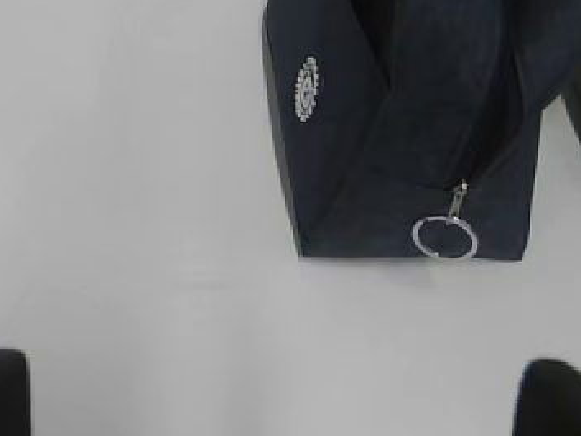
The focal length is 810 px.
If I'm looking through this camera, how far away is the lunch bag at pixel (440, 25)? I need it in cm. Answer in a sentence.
The z-distance from the camera to the lunch bag at pixel (440, 25) is 26.1 cm.

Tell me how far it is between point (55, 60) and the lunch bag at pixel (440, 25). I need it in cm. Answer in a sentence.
Point (55, 60) and the lunch bag at pixel (440, 25) sit about 23.3 cm from each other.

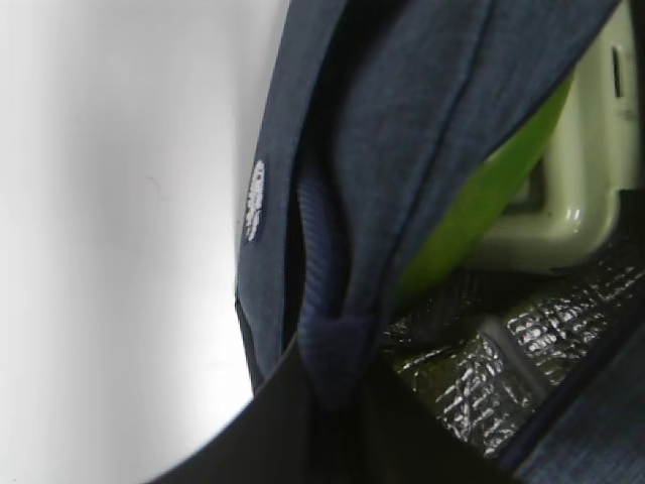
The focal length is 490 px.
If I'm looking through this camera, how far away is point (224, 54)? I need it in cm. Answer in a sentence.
The z-distance from the camera to point (224, 54) is 28.3 cm.

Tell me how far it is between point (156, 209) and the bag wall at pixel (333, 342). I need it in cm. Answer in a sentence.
Point (156, 209) and the bag wall at pixel (333, 342) sit about 21.6 cm from each other.

